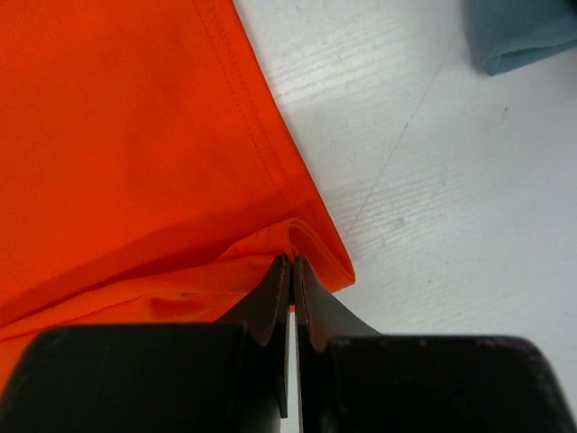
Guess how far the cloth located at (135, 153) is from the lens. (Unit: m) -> 0.177 meters
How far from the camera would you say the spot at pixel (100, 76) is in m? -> 0.168 meters
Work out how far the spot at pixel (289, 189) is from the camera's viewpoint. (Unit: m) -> 0.182 meters
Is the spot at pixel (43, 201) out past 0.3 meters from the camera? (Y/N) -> N
